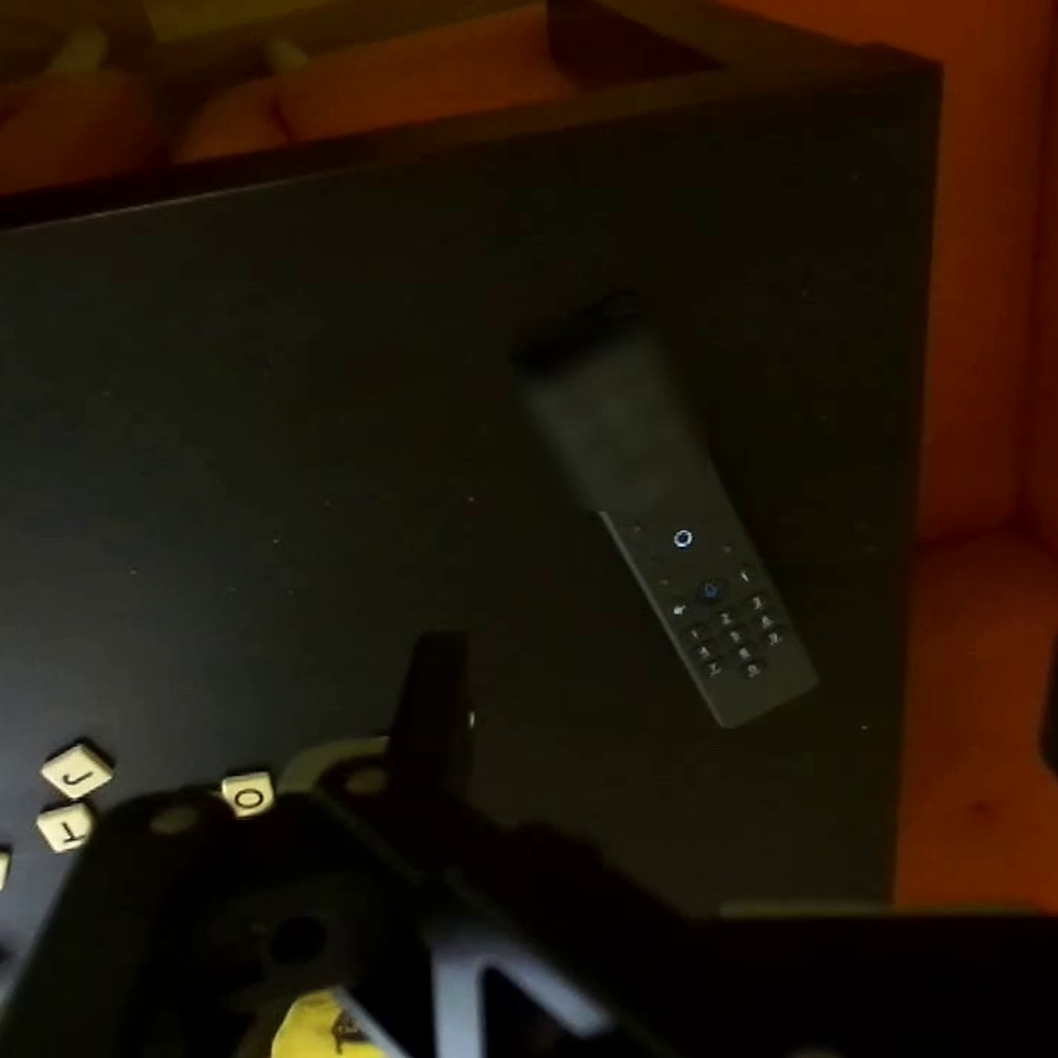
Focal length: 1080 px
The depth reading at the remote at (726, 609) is 41 centimetres.
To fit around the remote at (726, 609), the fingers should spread 4 centimetres.
